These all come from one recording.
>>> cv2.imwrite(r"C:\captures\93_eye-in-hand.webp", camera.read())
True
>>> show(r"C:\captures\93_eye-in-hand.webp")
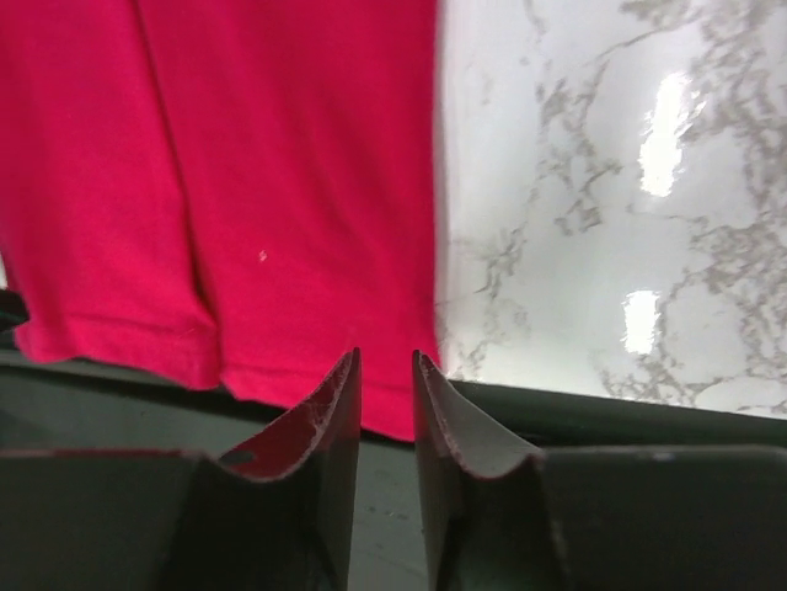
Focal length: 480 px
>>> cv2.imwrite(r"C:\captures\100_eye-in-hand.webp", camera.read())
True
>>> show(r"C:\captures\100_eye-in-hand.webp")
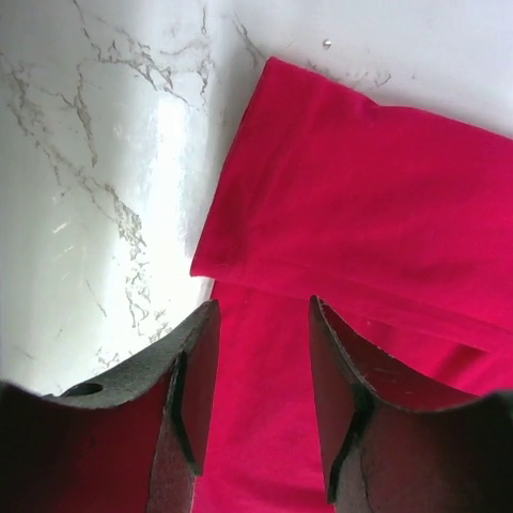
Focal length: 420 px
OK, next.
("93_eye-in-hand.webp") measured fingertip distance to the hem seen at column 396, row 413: 1.7 inches
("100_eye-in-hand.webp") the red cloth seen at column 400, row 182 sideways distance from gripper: Right 2.2 inches
